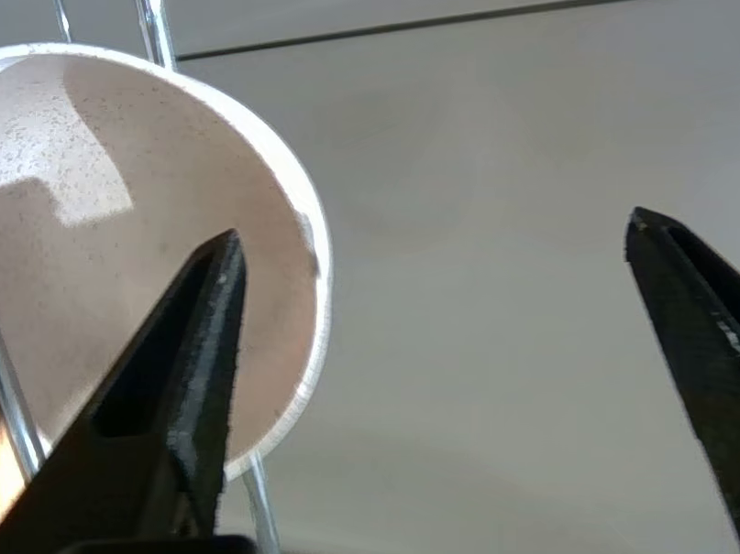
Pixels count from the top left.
How far from point (178, 35) is point (442, 198)? Report lengths in meters.
Answer:
0.150
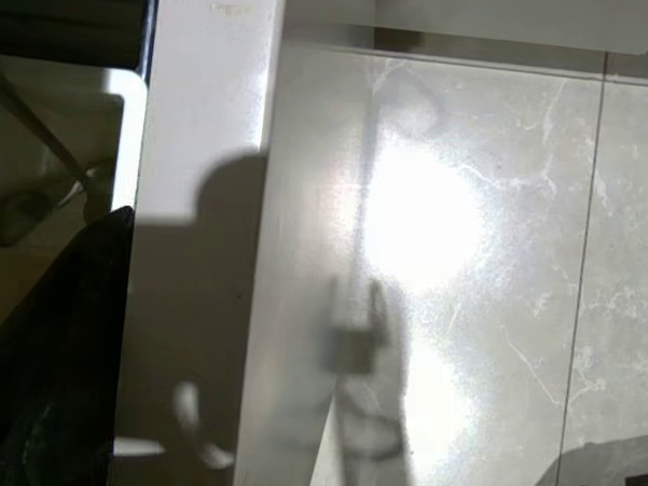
How far from point (601, 351) is point (551, 167)? Report lengths in meters.
Answer:
0.239
